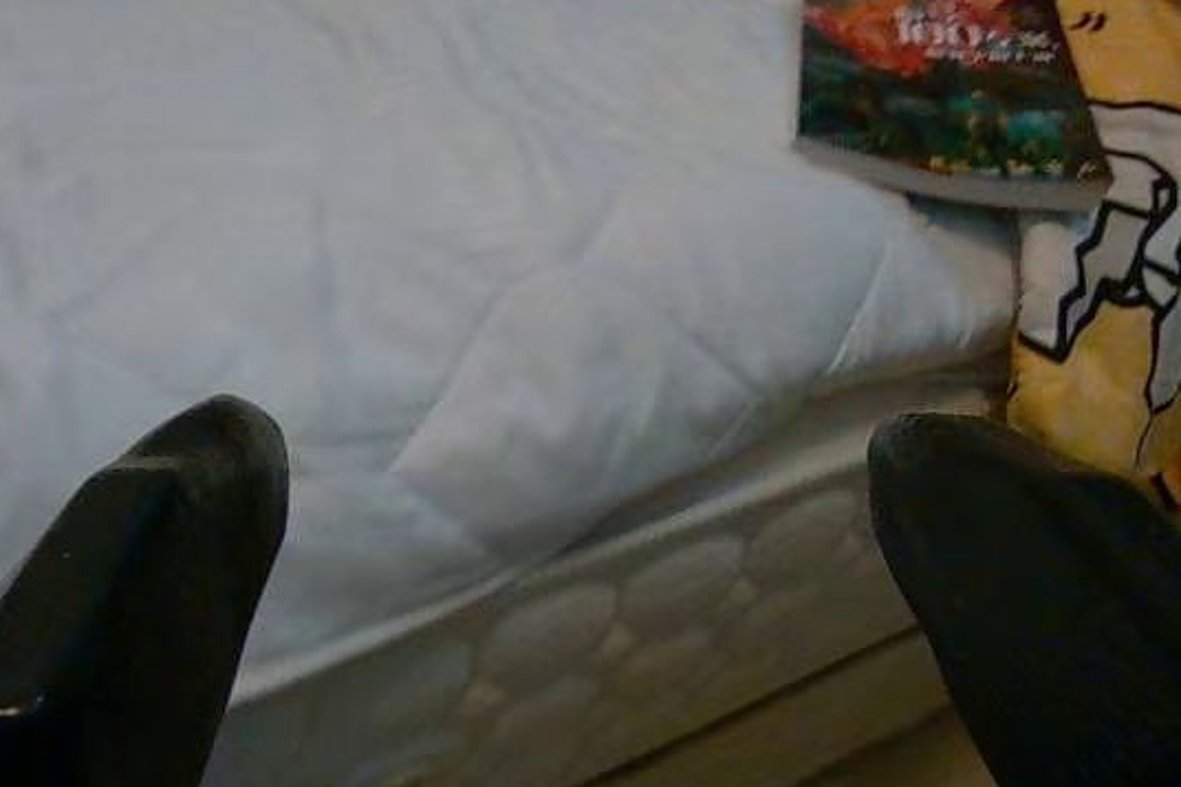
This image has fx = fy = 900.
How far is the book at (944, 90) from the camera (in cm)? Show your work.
Real span ≈ 14.5 cm
Opposite edges: (800, 85), (1084, 96)
Apparent span = √((1084 − 800)² + (96 − 85)²) = 284 px
Depth = focal length × real span ÷ apparent span = 900 × 14.5 ÷ 284 = 46.0 cm
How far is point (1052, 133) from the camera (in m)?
0.44
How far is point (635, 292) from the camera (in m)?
0.37
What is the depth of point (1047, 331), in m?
0.42
